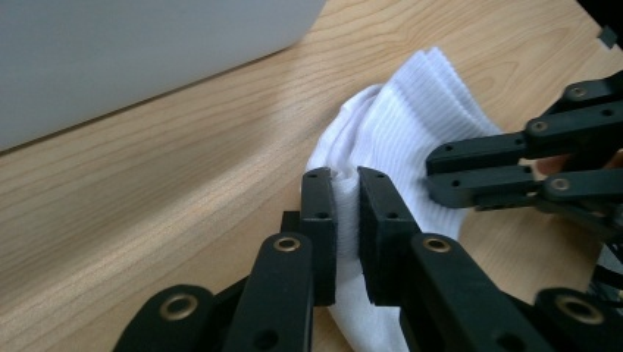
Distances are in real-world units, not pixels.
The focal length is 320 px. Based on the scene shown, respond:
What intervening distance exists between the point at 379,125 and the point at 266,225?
0.284 feet

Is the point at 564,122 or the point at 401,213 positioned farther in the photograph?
the point at 564,122

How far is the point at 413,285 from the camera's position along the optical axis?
7.2 cm

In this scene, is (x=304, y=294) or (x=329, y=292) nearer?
(x=304, y=294)

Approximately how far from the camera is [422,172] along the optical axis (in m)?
0.20

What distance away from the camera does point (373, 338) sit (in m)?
0.12

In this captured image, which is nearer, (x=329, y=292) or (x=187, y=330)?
(x=187, y=330)

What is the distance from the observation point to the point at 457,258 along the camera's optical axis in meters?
0.07

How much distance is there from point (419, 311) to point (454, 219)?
0.15m

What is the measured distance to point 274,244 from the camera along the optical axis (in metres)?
0.07

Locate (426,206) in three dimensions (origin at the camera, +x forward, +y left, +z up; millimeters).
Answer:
(193, -70, -18)

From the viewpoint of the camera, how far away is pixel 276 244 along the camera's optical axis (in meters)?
0.07

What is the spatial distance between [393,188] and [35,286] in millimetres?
122

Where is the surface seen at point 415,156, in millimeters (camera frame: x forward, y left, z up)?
(197, -64, 12)

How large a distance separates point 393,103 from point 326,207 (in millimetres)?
127

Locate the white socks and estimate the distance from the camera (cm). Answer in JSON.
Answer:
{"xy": [400, 125], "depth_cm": 19.5}

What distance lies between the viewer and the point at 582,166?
178 mm

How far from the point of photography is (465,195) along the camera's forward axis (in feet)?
0.59
